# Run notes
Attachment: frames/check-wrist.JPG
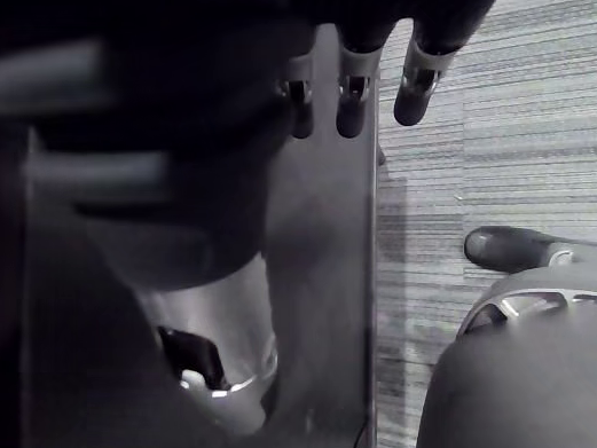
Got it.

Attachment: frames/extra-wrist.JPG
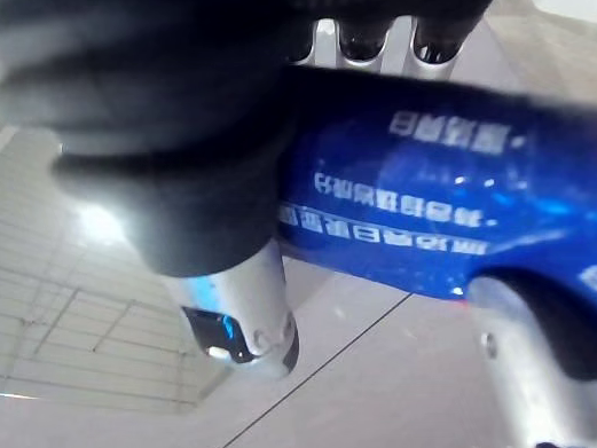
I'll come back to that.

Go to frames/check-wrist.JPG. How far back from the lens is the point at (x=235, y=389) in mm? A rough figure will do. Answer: The depth of the point at (x=235, y=389) is 78 mm.
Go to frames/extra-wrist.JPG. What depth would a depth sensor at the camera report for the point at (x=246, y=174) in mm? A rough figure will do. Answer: Relative to the camera, the point at (x=246, y=174) sits at a depth of 60 mm.
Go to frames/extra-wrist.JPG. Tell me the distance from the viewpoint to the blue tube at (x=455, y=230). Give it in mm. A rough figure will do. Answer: Seen from the camera, the blue tube at (x=455, y=230) lies at a depth of 78 mm.
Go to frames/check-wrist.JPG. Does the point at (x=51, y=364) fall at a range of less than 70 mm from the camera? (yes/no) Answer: No
